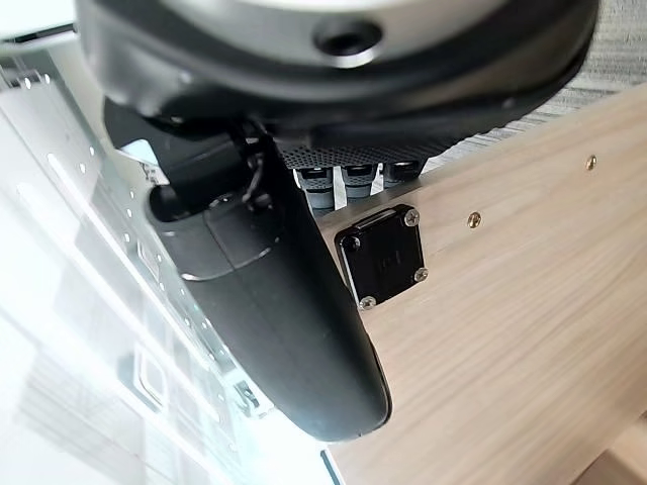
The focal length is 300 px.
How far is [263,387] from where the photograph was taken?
82 millimetres

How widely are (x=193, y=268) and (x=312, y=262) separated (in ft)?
0.082

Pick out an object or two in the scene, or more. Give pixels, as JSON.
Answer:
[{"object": "black latch plate", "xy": [384, 259]}]

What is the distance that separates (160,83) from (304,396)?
7.6 cm

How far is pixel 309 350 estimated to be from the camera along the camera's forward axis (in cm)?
7.4

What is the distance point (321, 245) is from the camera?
2.78 inches

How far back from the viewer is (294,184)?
66 mm

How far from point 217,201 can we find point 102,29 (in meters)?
0.030

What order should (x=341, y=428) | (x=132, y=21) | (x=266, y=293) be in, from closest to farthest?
(x=132, y=21), (x=266, y=293), (x=341, y=428)

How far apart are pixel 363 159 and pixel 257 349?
0.054m

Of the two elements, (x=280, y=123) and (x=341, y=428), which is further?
(x=341, y=428)

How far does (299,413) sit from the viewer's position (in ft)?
0.280

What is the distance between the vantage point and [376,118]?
0.053 meters

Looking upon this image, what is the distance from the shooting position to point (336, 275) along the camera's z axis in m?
0.075

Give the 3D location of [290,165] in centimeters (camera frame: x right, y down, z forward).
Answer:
(-0.8, -2.3, 8.1)

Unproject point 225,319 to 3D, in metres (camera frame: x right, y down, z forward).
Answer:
(-0.022, 0.015, 0.070)

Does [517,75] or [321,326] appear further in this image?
[321,326]

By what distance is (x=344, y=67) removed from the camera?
0.147 feet
